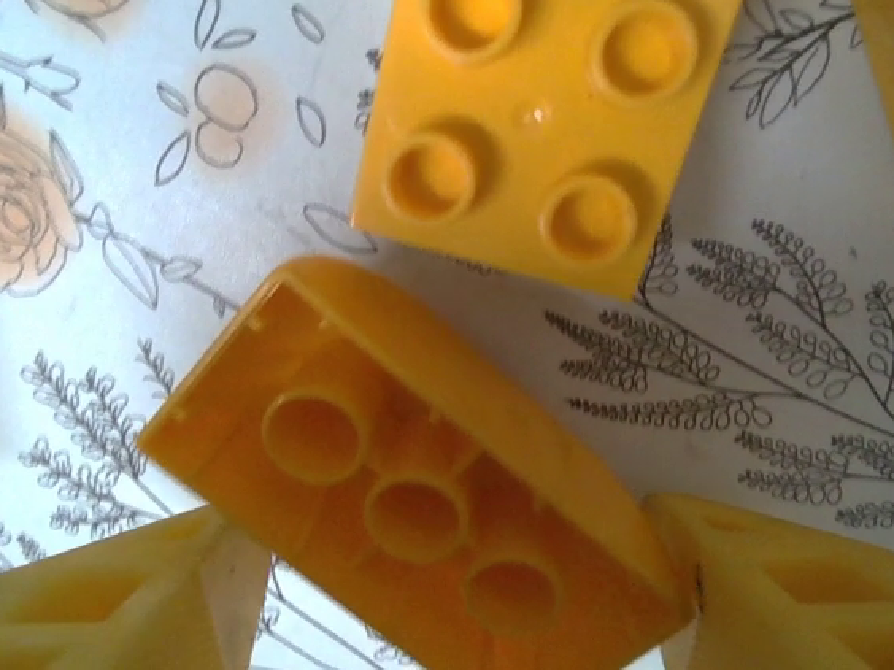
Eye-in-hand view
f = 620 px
If the studded orange brick at pixel (561,84) tows the upturned orange brick at pixel (412,497) behind it, which way is the pair heading in the image, right or left? right
Sweeping the studded orange brick at pixel (561,84) farther from the upturned orange brick at pixel (412,497): fingers go on which side of the studded orange brick at pixel (561,84), right or left, in the camera view? left
